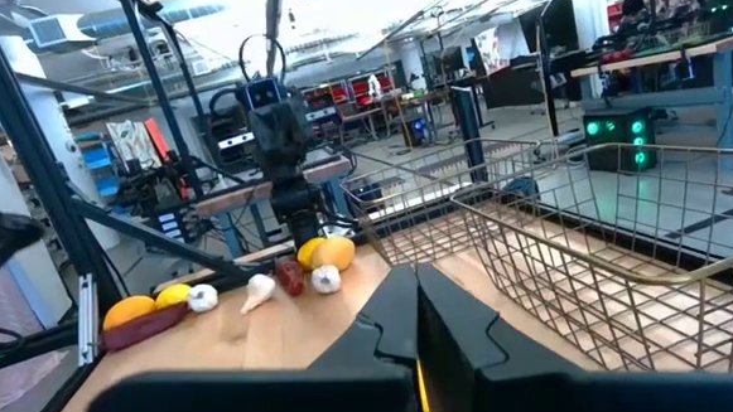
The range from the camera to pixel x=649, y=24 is 3.7 m.
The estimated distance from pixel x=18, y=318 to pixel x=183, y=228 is 1.4 m.
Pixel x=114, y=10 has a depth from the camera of 4.7 m.
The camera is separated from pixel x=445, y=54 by 5.6 m.
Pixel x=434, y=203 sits 0.8 m from the camera.
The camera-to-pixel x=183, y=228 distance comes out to 2.2 m.
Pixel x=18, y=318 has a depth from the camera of 2.6 m.
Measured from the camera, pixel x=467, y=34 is 5.5 m away.
